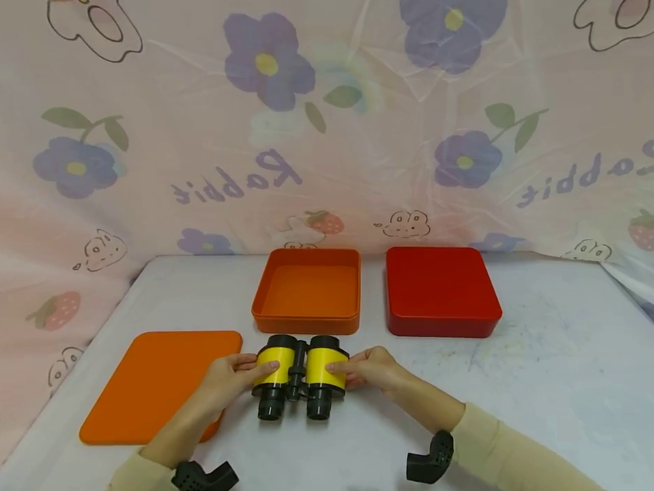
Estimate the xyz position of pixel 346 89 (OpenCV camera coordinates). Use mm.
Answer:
(26, -220, 413)

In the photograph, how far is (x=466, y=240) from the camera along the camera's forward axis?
62.8cm

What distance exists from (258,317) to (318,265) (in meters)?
0.145

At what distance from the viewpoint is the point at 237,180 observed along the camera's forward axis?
56.0cm

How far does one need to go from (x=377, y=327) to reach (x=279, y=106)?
1.395 feet

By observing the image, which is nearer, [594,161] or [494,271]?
[594,161]

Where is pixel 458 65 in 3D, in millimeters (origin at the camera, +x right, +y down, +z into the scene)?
(158, -239, 376)

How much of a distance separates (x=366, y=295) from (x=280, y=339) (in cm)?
19.7

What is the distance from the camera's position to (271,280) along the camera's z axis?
1.958 feet

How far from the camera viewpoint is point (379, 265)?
668mm

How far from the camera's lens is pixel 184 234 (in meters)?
0.715

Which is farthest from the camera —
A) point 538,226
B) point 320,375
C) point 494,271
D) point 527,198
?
point 494,271

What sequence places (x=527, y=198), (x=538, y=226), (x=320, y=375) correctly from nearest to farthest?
1. (x=320, y=375)
2. (x=527, y=198)
3. (x=538, y=226)

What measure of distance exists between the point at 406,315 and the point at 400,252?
140 mm

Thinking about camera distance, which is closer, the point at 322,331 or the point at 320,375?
the point at 320,375

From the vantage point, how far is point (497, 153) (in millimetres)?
466

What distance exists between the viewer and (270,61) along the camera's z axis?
1.334 ft

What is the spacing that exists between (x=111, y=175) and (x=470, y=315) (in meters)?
0.662

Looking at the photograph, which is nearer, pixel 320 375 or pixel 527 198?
pixel 320 375

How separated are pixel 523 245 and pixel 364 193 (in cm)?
38.2

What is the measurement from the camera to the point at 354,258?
2.063 ft

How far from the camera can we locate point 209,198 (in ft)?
2.005

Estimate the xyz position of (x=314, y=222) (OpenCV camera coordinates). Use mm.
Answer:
(-24, -49, 628)
